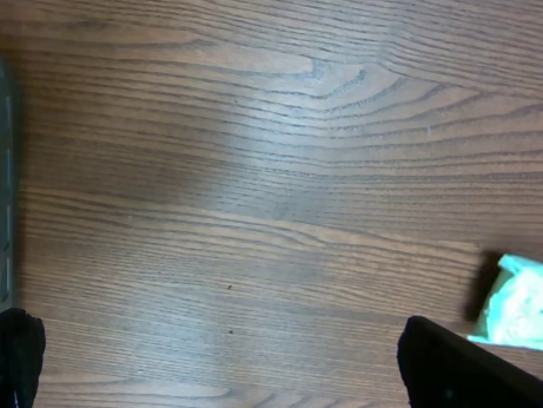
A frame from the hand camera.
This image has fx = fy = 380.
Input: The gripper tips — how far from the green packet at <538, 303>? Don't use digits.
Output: Thirty-four centimetres
